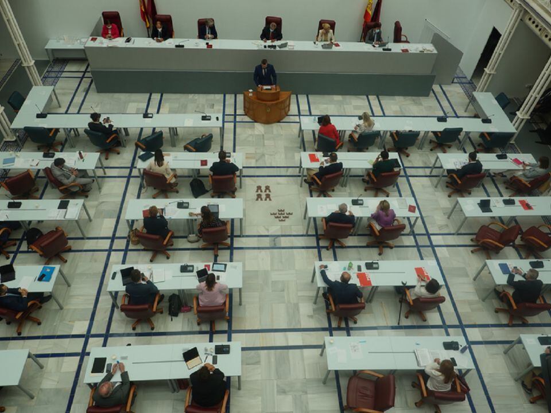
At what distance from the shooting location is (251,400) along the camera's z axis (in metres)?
6.47

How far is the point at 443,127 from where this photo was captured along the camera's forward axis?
1067cm

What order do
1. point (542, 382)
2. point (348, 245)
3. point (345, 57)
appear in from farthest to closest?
point (345, 57), point (348, 245), point (542, 382)

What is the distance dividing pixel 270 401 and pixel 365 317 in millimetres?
2411

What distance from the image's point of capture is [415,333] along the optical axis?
7484 mm

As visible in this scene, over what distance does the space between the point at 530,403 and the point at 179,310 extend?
6241 millimetres

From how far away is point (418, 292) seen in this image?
7175mm

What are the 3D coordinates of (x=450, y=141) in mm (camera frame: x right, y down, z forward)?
(4649, -1718, 10683)

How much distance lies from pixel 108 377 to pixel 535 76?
14388 millimetres

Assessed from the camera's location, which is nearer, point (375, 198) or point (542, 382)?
point (542, 382)

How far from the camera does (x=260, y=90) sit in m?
11.2

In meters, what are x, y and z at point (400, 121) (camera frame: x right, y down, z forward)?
(3.36, -2.28, 10.79)

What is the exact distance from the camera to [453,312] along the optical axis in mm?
7825

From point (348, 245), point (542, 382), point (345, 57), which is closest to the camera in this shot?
point (542, 382)

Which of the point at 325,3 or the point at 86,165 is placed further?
the point at 325,3

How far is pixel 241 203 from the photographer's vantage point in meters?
8.43

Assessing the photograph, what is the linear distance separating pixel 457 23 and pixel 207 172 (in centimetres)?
1025

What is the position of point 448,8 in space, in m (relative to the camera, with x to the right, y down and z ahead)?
(5.82, -6.67, 13.51)

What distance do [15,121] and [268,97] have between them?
21.3 ft

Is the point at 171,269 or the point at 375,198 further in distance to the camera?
the point at 375,198

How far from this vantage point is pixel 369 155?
9779 millimetres

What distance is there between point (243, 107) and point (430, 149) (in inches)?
219

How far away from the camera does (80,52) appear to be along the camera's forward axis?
523 inches
